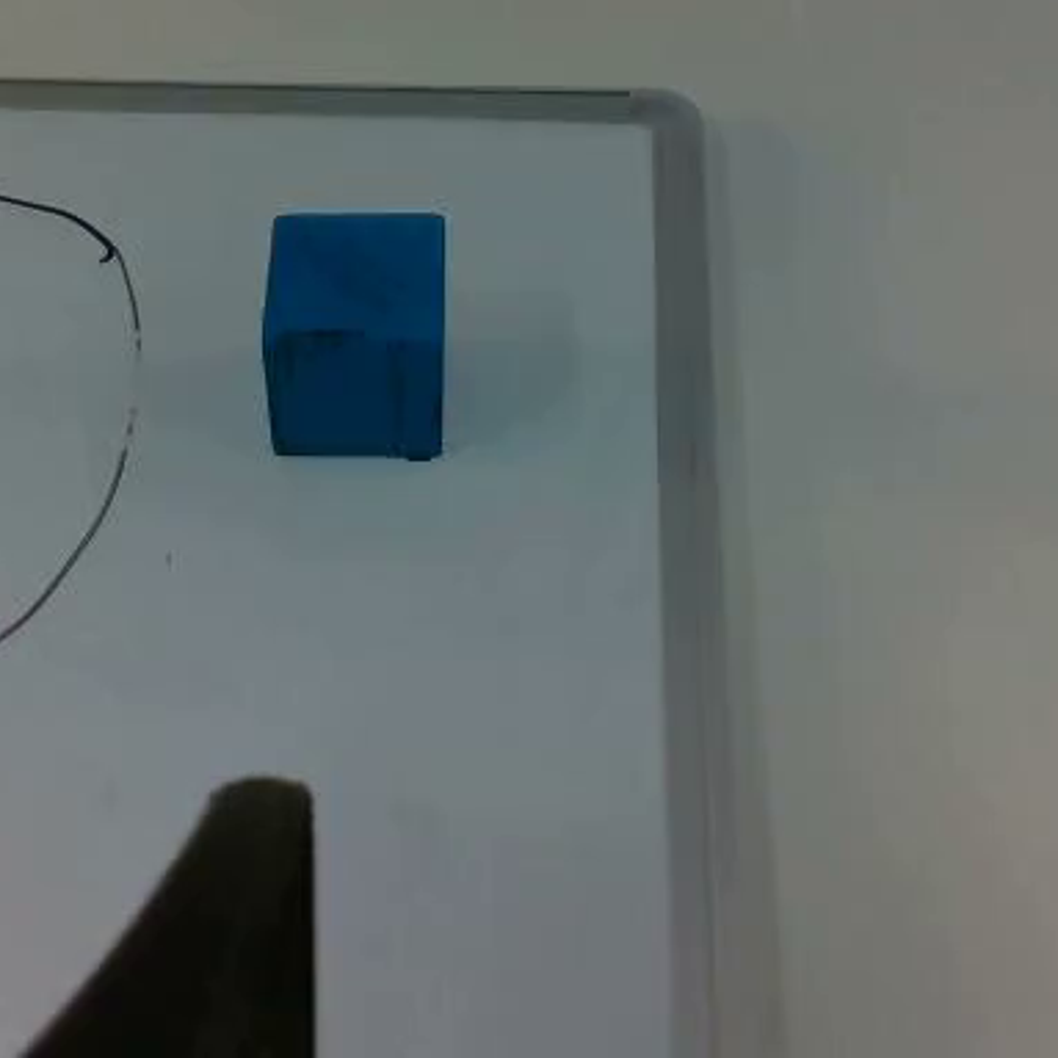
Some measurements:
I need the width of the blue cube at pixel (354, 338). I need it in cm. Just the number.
4.9

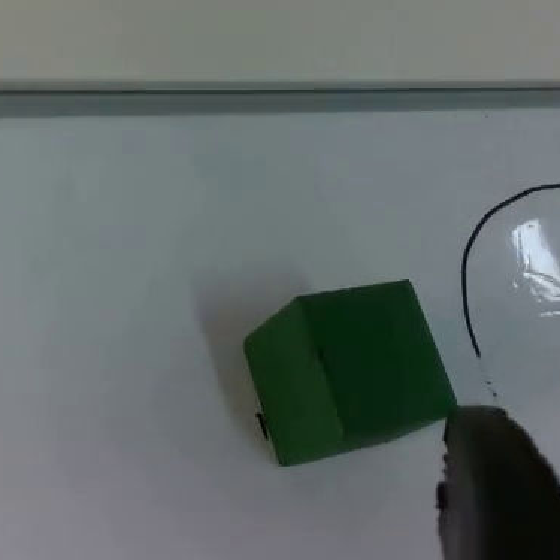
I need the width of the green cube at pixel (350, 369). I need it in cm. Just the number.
6.7

